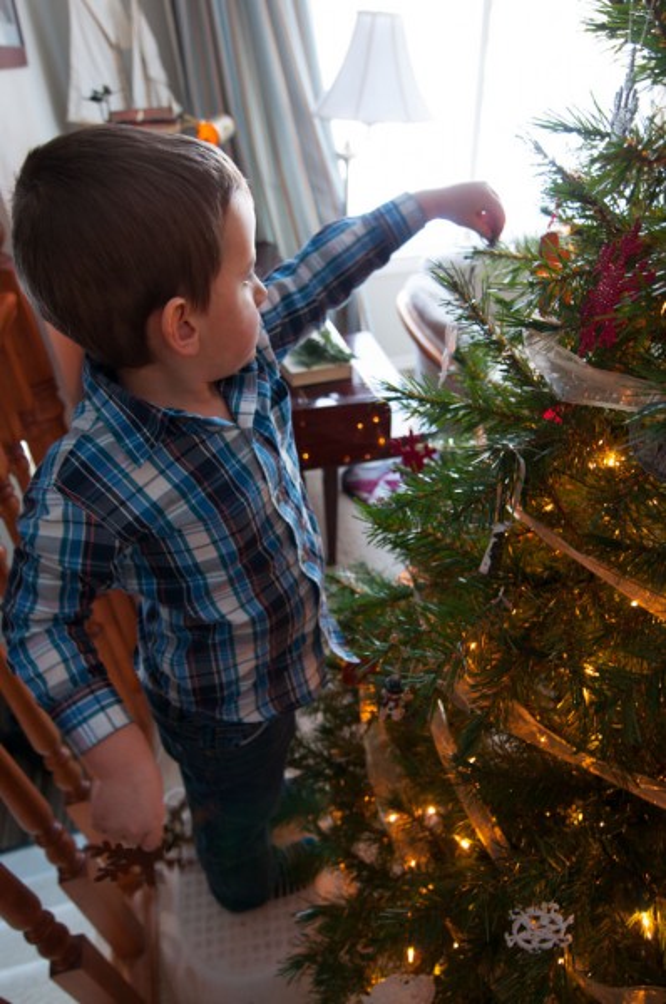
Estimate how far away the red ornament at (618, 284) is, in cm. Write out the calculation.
Edges: (643, 241), (578, 348)
Physical size: about 8.2 cm
Size in pixels = sqrt((643 - 578)^2 + (348 - 241)^2) = 125 px
Focal length: about 720 px
Depth = focal length * physical size / size in pixels = 720 * 8.2 / 125 = 47.2 cm
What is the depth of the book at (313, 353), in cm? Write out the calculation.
Edges: (289, 384), (346, 343)
Physical size: about 16.6 cm
Size in pixels = sqrt((346 - 289)^2 + (384 - 343)^2) = 70 px
Depth = focal length * physical size / size in pixels = 720 * 16.6 / 70 = 170.7 cm
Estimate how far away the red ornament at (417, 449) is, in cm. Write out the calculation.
Edges: (394, 439), (420, 472)
Physical size: about 4.6 cm
Size in pixels = sqrt((420 - 394)^2 + (472 - 439)^2) = 42 px
Depth = focal length * physical size / size in pixels = 720 * 4.6 / 42 = 78.9 cm
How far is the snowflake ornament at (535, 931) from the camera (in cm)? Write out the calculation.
Edges: (504, 935), (572, 935)
Physical size: about 5.2 cm
Size in pixels = 572 - 504 = 68 px
Depth = focal length * physical size / size in pixels = 720 * 5.2 / 68 = 55.1 cm
